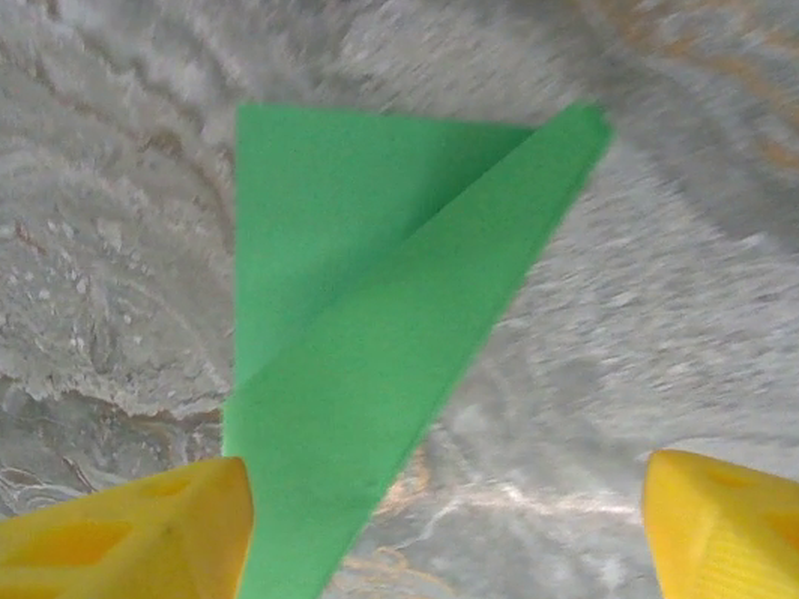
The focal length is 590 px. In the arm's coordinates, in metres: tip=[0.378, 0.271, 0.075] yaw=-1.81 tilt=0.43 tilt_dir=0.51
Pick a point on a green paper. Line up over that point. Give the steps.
Green paper: pixel (361, 344)
Where the gripper would land: (513, 376)
Gap right in the picture ≈ -0.036 m
Gap up in the picture ≈ 0.009 m
Picture right, in the arm's axes = (cos(yaw), sin(yaw)) = (cos(-1.81), sin(-1.81)) = (-0.237, -0.972)
Picture up, in the arm's axes = (-sin(yaw), cos(yaw)) = (0.972, -0.237)
Move = gap right × picture right + gap up × picture up = -0.036 × (-0.237, -0.972) + 0.009 × (0.972, -0.237) = (0.017, 0.033) m
Goal = tip + move = (0.378, 0.271) + (0.017, 0.033) = (0.395, 0.304) m
Length of the move = √(0.017² + 0.033²) = 0.037 m
Lined up already (within 0.02 m)? 0.037 ≥ 0.02, so no
